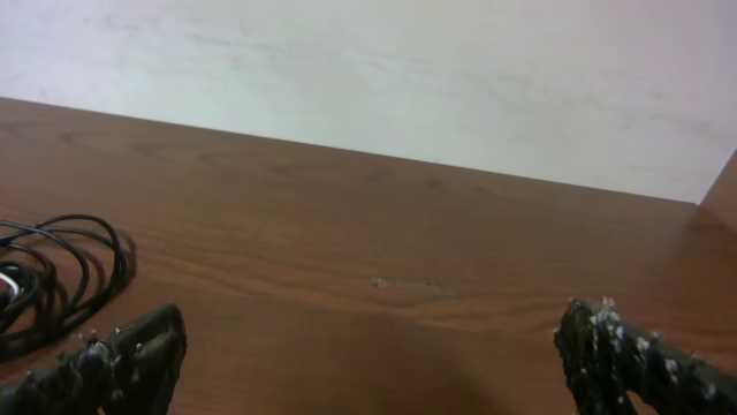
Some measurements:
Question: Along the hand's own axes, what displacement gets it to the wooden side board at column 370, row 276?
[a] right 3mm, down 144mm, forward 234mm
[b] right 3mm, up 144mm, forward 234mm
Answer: [a] right 3mm, down 144mm, forward 234mm

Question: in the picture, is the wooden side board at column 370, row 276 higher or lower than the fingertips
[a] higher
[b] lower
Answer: [a] higher

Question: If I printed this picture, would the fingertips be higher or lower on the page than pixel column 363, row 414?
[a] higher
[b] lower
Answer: [a] higher

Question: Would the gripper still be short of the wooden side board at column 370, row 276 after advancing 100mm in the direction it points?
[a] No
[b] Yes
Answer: [b] Yes

